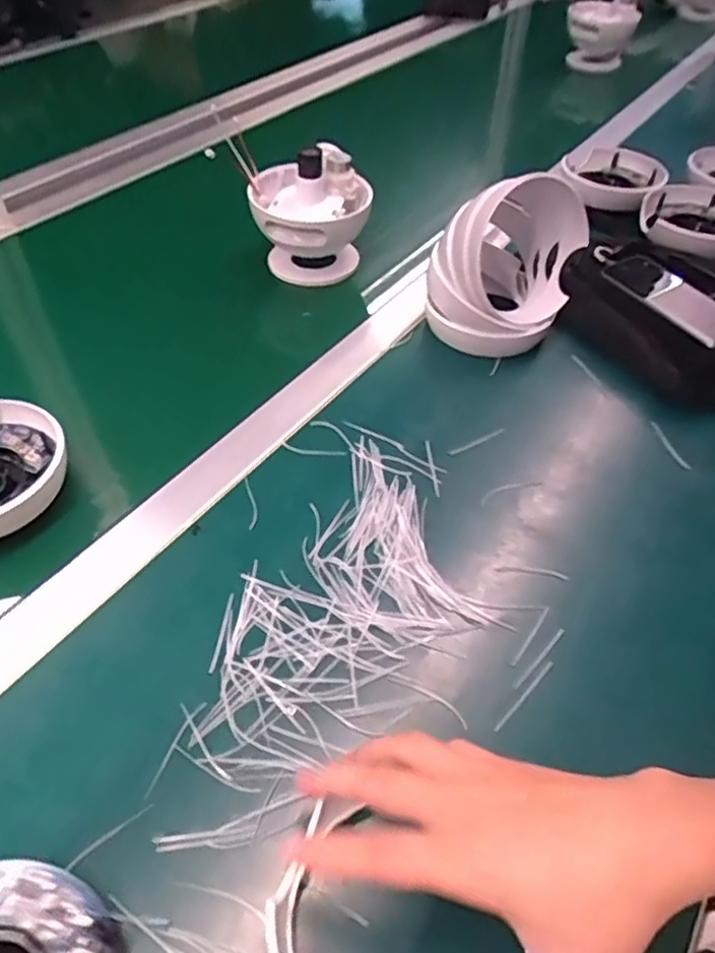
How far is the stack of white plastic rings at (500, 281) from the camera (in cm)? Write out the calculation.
Edge pixels: (507, 178), (507, 357)
Actual size: about 15.1 cm
Size in the image = 357 - 178 = 179 px
Focal length: about 650 px
Depth = focal length * actual size / size in the image = 650 * 15.1 / 179 = 54.8 cm
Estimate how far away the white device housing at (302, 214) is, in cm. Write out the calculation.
Edge pixels: (317, 143), (317, 287)
Actual size: about 13.9 cm
Size in the image = 287 - 143 = 144 px
Depth = focal length * actual size / size in the image = 650 * 13.9 / 144 = 62.7 cm
